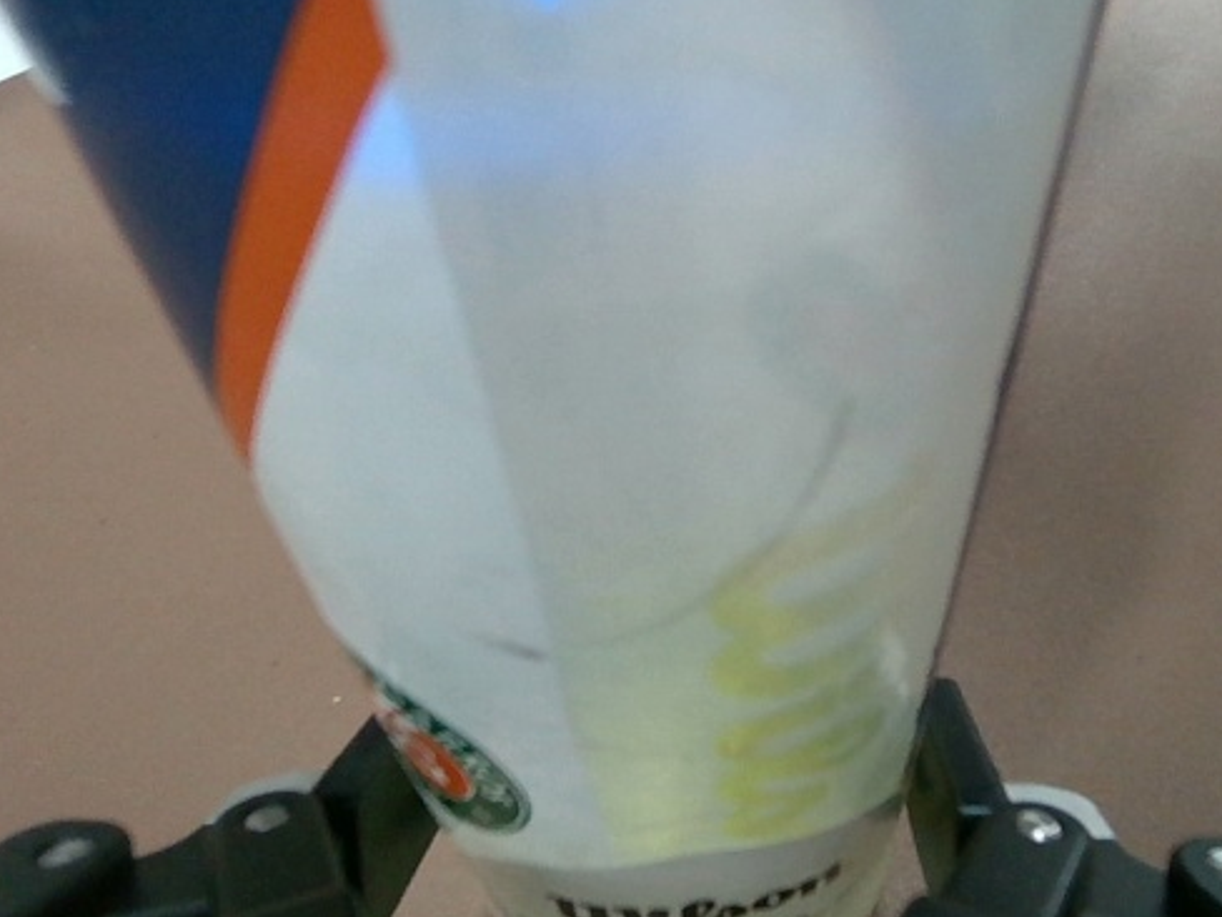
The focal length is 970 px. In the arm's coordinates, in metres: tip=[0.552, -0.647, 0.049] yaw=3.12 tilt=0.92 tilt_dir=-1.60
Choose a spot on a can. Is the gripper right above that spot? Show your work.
Can: pixel (684, 352)
Going straight down, the gripper lands at: (691, 868)
Gap right in the image ≈ 0.006 m
Gap up in the image ≈ -0.026 m, ignoring height (the point only appears above the landing spot because of the viewpoint)
Image right, in the arm's axes = (cos(yaw), sin(yaw)) = (cos(3.12), sin(3.12)) = (-1.000, 0.022)
Image up, in the arm's axes = (-sin(yaw), cos(yaw)) = (-0.022, -1.000)
Move = gap right × image right + gap up × image up = 0.006 × (-1.000, 0.022) + (-0.026) × (-0.022, -1.000) = (-0.005, 0.026) m
New position = tip + move = (0.552, -0.647) + (-0.005, 0.026) = (0.547, -0.621) m
Distance to move = √((-0.005)² + 0.026²) = 0.026 m
Lined up (within 0.02 m)? 0.026 ≥ 0.02, so no
